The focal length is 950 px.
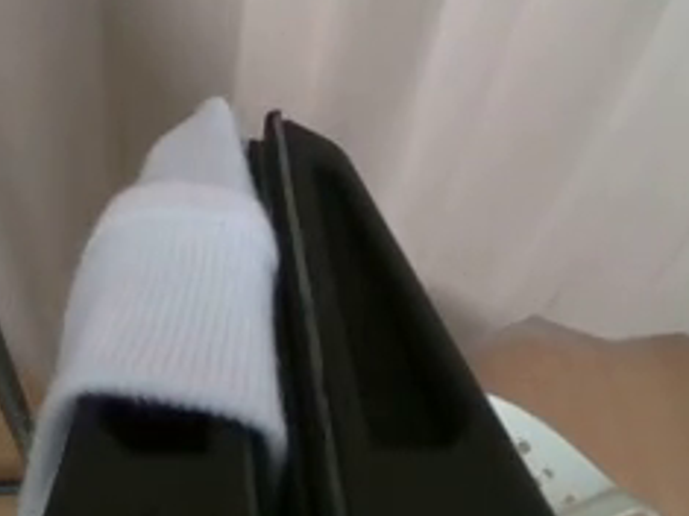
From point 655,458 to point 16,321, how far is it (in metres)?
0.91

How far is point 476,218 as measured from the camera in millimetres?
1115

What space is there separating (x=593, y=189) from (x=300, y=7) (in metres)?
0.45

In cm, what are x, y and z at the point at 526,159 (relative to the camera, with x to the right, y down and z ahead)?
(17.7, -10.1, 100.9)

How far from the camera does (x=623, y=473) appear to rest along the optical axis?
1.43 metres

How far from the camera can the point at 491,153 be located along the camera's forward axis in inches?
39.21

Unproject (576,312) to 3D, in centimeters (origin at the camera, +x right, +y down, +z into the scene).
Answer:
(30.9, 7.2, 140.6)

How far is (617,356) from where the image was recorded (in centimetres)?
153.2

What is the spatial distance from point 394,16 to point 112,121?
31.4 centimetres

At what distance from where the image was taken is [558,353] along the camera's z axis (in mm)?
1515

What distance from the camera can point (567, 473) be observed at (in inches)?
42.26

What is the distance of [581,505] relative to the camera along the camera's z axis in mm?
1067

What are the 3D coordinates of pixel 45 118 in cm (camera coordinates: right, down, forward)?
(-27.7, -12.9, 85.5)

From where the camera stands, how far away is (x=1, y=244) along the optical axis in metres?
0.97

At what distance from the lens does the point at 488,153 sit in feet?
3.27
